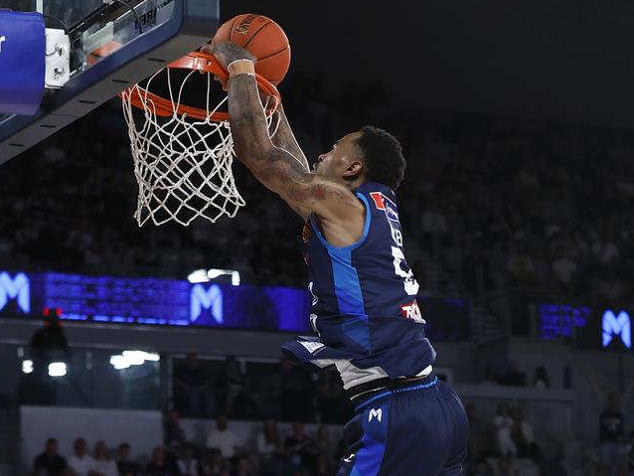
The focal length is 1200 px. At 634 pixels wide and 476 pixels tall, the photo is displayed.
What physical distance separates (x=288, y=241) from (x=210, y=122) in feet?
37.3

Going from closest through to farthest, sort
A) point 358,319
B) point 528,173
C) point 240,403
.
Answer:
point 358,319, point 240,403, point 528,173

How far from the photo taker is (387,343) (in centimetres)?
435

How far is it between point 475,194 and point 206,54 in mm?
15116

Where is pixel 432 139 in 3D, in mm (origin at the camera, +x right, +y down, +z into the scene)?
(2039, -1732, 21154)

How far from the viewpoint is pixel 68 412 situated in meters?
12.7

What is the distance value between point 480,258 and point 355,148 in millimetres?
13618

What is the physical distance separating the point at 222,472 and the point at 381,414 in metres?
8.74

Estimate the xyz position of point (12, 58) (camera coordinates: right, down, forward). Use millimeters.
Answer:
(-1080, -638, 4261)

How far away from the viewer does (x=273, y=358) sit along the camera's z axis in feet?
50.7

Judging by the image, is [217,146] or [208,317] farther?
[208,317]

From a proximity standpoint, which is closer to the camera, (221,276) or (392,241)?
(392,241)

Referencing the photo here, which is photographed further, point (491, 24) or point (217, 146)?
point (491, 24)

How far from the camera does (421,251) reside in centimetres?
1814

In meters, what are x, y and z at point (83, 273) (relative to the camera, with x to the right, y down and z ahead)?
(-2.77, 0.42, 14.26)

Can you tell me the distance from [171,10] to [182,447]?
9642mm

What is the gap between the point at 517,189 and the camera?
2034 cm

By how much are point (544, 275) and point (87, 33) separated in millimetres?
14634

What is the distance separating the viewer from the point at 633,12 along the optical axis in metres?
20.3

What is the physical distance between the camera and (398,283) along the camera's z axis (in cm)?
445

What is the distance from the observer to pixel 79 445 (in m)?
12.2

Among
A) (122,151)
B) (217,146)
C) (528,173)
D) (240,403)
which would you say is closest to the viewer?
(217,146)

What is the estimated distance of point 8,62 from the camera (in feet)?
14.0
